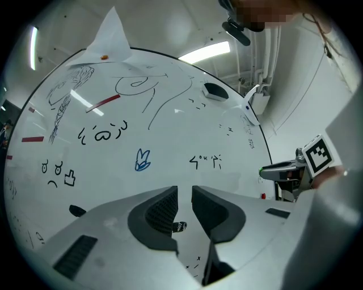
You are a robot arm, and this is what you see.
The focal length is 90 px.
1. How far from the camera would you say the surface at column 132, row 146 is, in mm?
132 mm
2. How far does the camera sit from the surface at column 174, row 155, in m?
0.158 m
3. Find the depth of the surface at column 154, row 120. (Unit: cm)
16.6 cm
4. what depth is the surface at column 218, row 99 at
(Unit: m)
0.298 m
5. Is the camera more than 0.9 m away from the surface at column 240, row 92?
yes
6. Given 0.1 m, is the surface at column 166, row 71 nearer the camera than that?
no
